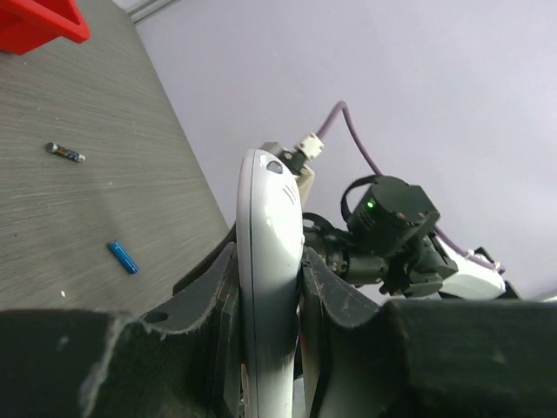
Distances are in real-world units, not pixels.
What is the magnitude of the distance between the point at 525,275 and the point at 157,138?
862mm

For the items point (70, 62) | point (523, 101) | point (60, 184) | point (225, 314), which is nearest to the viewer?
point (225, 314)

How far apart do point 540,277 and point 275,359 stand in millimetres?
917

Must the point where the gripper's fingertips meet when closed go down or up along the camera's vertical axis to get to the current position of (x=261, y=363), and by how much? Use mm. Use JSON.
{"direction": "down", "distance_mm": 31}

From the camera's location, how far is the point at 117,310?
0.337m

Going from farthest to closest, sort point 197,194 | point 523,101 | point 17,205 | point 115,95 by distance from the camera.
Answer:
point 523,101
point 197,194
point 115,95
point 17,205

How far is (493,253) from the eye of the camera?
0.787 m

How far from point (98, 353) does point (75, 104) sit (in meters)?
0.478

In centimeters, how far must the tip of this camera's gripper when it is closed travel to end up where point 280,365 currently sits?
5.0

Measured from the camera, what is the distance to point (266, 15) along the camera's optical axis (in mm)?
776

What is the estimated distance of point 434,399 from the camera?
2.9cm

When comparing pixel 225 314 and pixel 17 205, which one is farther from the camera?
pixel 17 205

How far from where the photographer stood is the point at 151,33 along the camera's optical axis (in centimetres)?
80.3

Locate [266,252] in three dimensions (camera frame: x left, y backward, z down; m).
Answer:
(0.004, -0.098, 0.012)

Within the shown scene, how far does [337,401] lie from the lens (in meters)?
0.064

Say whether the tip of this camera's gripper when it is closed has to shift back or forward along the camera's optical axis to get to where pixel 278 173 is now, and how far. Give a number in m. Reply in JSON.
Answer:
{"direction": "back", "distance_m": 0.043}

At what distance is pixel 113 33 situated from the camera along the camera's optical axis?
63.2 cm

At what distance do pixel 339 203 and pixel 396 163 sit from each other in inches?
6.23

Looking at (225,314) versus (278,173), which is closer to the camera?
(225,314)

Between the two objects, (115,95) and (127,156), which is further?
(115,95)

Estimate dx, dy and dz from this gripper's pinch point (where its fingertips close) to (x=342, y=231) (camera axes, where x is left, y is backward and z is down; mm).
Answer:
(-66, -190, 2)

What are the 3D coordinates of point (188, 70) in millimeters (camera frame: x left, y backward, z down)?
(215, -802, -332)

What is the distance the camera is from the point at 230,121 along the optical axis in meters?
0.805

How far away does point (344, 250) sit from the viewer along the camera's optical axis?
0.327m

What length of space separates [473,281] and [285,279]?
16.40 inches

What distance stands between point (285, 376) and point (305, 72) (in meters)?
0.765

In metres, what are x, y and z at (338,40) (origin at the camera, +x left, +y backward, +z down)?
(-0.135, -0.769, -0.386)
